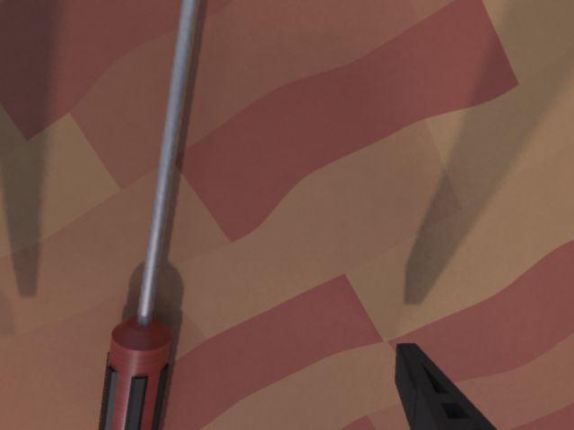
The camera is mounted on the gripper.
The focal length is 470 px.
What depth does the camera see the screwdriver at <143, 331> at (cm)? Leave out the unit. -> 10.8
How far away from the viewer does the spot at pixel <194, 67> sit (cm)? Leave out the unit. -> 10.1
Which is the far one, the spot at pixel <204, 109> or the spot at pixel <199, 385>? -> spot at pixel <199, 385>
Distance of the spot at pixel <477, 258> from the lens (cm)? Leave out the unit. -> 11.1
